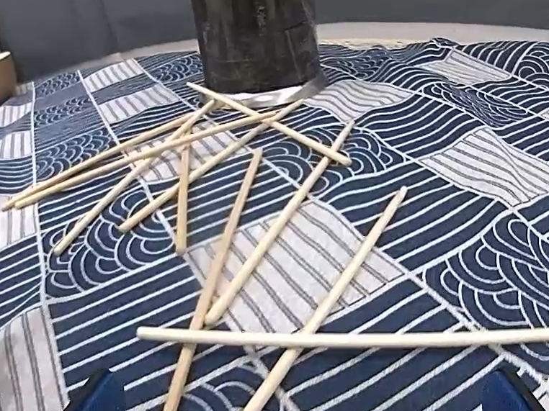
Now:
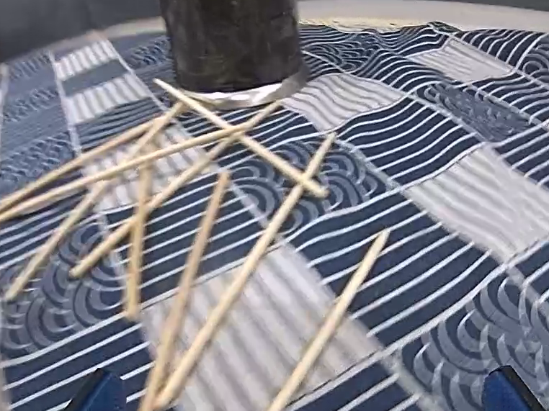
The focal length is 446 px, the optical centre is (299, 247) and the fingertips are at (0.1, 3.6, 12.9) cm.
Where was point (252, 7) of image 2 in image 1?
[276, 17]
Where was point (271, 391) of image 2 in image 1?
[313, 305]
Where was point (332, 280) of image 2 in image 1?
[359, 224]
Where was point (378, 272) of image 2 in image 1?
[400, 217]
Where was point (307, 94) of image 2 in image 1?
[326, 95]
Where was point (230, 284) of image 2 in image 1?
[269, 230]
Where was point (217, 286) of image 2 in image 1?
[258, 231]
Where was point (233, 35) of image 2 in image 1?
[258, 43]
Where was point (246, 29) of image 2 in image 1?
[270, 37]
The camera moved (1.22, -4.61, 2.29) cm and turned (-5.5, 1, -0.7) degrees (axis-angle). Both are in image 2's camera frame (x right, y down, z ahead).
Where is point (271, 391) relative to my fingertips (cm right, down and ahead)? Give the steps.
Same point in image 1: (313, 305)
Lens distortion: small
Without the rotation = (313, 305) rotated by (5.5, -1, 0.7) degrees = (305, 262)
Parallax in y = 262 - 391 = -129 px
Pixels from centre = 262 - 247 = 15 px
Depth = (focal length * move down - pixels from centre * move ahead) / parallax = (446 * (-4.61) - 15 * 2.29) / (-129) = (-2056.06 - 34.35) / (-129) = -2090.41 / (-129) = 16.2 cm
Right of the camera: about -1.0 cm
Down from the camera: about 5.5 cm
Offset = (right, down, depth) - fingertips = (-1.0, 5.5, 16.2) - (0.1, 3.6, 12.9) = (-1.1, 1.9, 3.3) cm
Would closing now pinch that exact spot? no
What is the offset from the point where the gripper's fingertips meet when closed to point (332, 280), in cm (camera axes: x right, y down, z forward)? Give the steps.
Same point in image 1: (359, 224)
Lens distortion: small
Without the rotation = (359, 224) rotated by (5.5, -1, 0.7) degrees = (352, 182)
Parallax in y = 182 - 280 = -98 px
Pixels from centre = 182 - 247 = -65 px
Depth = (focal length * move down - pixels from centre * move ahead) / parallax = (446 * (-4.61) - (-65) * 2.29) / (-98) = (-2056.06 - (-148.85)) / (-98) = -1907.21 / (-98) = 19.5 cm
Right of the camera = (x - centre x) * depth / focal length = (332 - 299) * 19.5 / 446 = 1.4 cm
Down from the camera = (y - centre y) * depth / focal length = (280 - 247) * 19.5 / 446 = 1.4 cm
Offset = (right, down, depth) - fingertips = (1.4, 1.4, 19.5) - (0.1, 3.6, 12.9) = (1.3, -2.2, 6.6) cm
Would closing now pinch that exact spot? no
